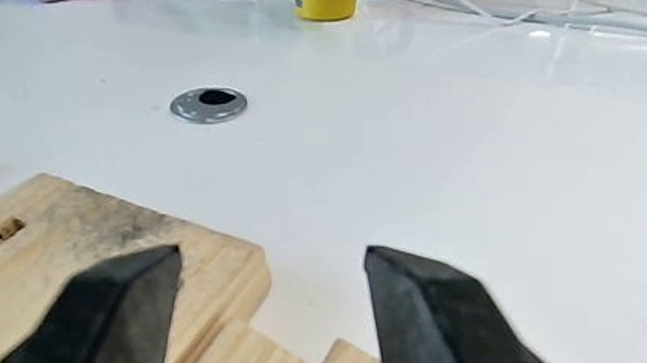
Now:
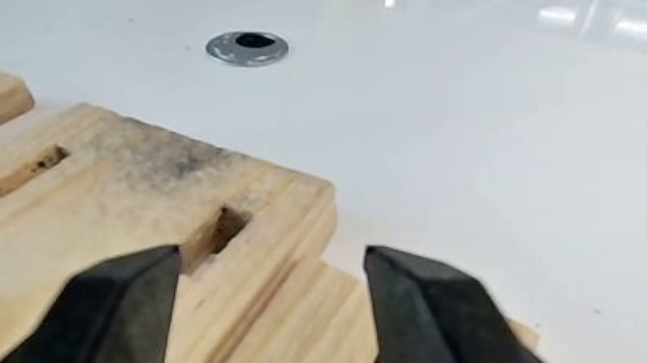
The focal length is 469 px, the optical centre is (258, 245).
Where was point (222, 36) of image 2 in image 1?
[186, 94]
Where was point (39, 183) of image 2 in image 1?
out of view
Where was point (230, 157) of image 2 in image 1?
[171, 224]
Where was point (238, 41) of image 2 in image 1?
[201, 98]
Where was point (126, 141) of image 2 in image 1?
[77, 211]
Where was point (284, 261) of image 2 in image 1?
[210, 326]
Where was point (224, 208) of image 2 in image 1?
hidden
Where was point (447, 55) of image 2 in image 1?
[398, 103]
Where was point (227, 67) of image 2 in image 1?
[188, 126]
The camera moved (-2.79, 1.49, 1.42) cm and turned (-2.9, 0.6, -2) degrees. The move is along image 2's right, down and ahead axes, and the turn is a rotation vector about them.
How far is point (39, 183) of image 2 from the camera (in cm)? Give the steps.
In image 1: out of view, so can't triangulate
Depth by eye ≈ 18.2 cm
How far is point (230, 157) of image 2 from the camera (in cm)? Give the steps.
In image 1: (171, 224)
Lens distortion: small
With the camera's turn undone = (171, 224) rotated by (2.9, -0.6, 2) degrees = (167, 197)
Shift in x = 167 - 230 = -63 px
Pixels from centre = 167 - 258 = -91 px
Depth = (focal length × move right - pixels from centre × move ahead) / shift = (469 × (-2.79) - (-91) × 1.42) / (-63) = (-1308.51 - (-129.22)) / (-63) = -1179.29 / (-63) = 18.7 cm
